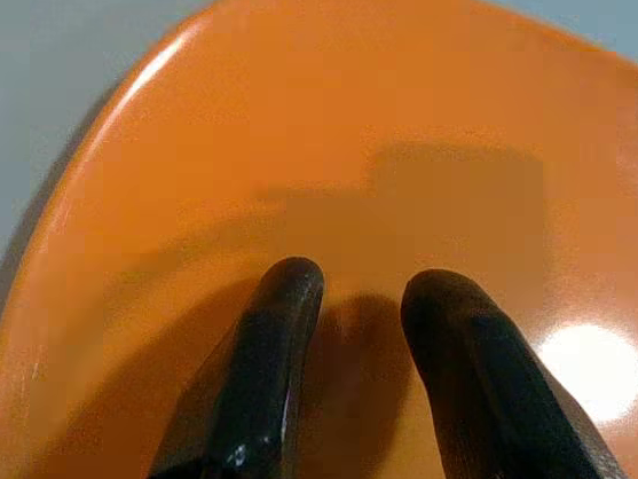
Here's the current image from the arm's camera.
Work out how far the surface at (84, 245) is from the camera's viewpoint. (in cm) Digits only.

9.3

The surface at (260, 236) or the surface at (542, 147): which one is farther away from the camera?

surface at (542, 147)

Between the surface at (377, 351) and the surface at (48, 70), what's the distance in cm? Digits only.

10.0

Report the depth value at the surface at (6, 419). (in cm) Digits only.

7.8

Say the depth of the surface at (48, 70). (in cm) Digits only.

11.0

